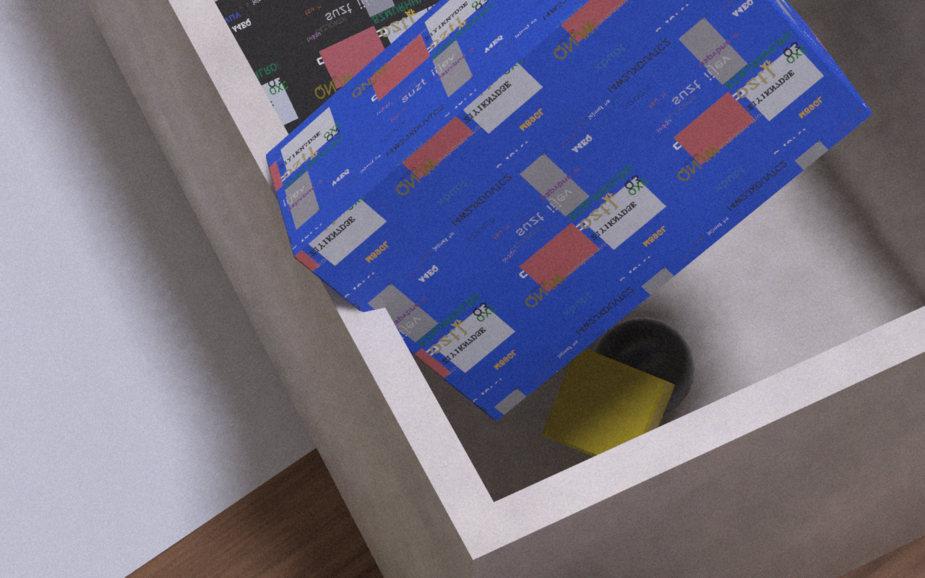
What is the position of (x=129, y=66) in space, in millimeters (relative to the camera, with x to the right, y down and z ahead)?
(-140, -93, 916)

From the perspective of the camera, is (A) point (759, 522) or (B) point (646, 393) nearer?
(A) point (759, 522)

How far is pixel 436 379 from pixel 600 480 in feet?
0.709

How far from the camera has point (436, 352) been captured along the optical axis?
70.2cm

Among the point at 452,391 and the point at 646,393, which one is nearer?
the point at 646,393

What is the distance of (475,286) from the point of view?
69.1 cm

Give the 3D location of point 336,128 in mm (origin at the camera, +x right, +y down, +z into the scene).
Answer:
(-40, -51, 696)

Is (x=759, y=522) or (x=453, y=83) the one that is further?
(x=759, y=522)

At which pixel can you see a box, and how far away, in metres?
(550, 168), 0.672 metres

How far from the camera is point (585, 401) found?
79.2 cm

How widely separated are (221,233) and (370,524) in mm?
137

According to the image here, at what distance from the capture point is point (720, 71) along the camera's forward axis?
2.182ft

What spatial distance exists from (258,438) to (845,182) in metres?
0.265

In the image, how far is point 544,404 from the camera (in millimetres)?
858

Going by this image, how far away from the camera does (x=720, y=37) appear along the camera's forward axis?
658mm

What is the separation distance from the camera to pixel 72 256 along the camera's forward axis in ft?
2.952

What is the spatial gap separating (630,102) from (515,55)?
1.58 inches

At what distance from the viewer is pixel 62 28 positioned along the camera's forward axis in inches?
37.84
